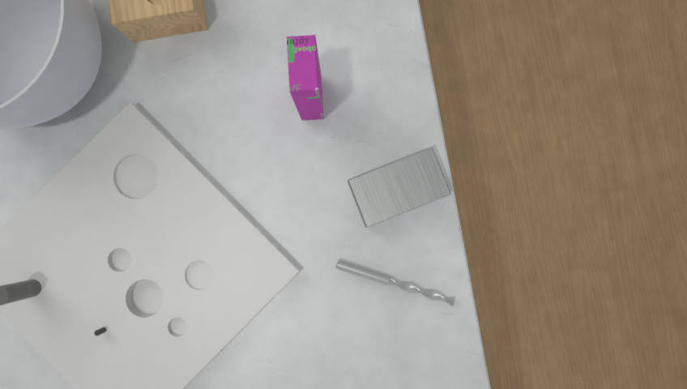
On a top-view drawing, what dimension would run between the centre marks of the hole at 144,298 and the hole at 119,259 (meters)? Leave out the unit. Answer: 0.037
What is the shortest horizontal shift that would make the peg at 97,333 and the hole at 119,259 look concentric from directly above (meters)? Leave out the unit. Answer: 0.057
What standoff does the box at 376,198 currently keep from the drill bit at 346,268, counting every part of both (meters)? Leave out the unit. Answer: 0.032
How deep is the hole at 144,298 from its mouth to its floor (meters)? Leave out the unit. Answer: 0.011
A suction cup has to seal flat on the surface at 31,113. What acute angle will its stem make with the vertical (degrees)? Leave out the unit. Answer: 86
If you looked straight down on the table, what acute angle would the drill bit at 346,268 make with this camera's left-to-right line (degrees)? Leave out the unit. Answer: 18
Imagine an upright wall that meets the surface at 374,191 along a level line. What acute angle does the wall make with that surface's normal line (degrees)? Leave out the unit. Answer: 0
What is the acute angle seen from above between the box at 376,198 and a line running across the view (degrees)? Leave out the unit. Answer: 22
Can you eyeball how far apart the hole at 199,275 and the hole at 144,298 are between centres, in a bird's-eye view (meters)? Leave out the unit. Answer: 0.048
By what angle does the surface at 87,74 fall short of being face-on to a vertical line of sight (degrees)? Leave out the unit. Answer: 78
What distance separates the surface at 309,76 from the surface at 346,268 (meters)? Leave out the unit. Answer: 0.165
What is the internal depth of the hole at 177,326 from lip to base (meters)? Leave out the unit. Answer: 0.005
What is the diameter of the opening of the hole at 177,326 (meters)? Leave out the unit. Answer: 0.016
